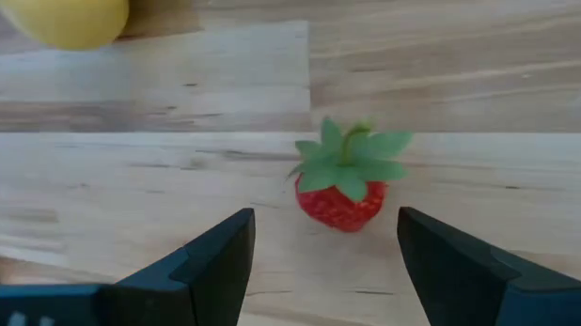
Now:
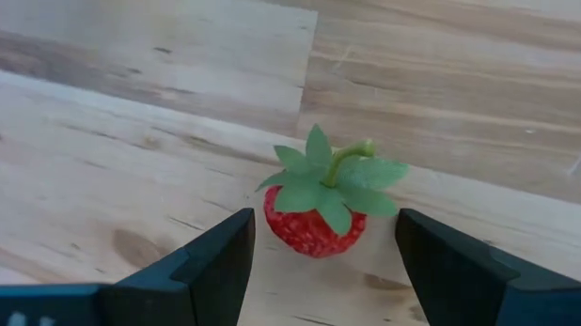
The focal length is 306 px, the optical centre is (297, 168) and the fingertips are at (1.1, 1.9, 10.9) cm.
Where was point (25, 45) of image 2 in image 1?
[89, 108]
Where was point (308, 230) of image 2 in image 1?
[334, 206]
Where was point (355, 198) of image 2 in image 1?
[369, 170]
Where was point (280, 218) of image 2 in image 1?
[309, 201]
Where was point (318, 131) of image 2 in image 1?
[329, 121]
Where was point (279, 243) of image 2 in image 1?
[315, 225]
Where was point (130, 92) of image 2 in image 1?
[170, 126]
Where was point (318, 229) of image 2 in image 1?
[341, 203]
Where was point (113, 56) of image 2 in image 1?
[152, 100]
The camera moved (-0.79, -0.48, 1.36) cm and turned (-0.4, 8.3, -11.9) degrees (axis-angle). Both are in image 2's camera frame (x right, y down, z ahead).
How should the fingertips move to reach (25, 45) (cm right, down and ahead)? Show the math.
In image 1: (89, 108)
Lens distortion: small, but the point shifts too little to triangulate reliably
Depth by eye ≈ 13.0 cm
Right of the camera ≈ -11.7 cm
Down from the camera ≈ -5.3 cm
From the fingertips = (right, down, depth) − fingertips = (-11.7, -5.3, 13.0) − (1.1, 1.9, 10.9) = (-12.8, -7.2, 2.1) cm
Between the fingers? no
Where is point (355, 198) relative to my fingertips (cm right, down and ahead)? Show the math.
In image 1: (369, 170)
Lens distortion: small
With the camera's turn undone = (369, 170) rotated by (0.4, -8.3, 11.9) degrees = (322, 178)
Disparity in x = 322 − 355 = -33 px
Pixels from centre = 322 − 297 = 25 px
Depth = (focal length × move right − pixels from centre × move ahead) / disparity = (306 × (-0.79) − 25 × 1.36) / (-33) = (-241.74 − 34) / (-33) = -275.74 / (-33) = 8.4 cm
Right of the camera = (x − centre x) × depth / focal length = (355 − 297) × 8.4 / 306 = 1.6 cm
Down from the camera = (y − centre y) × depth / focal length = (198 − 168) × 8.4 / 306 = 0.8 cm
From the fingertips = (right, down, depth) − fingertips = (1.6, 0.8, 8.4) − (1.1, 1.9, 10.9) = (0.5, -1.1, -2.5) cm
Between the fingers? no
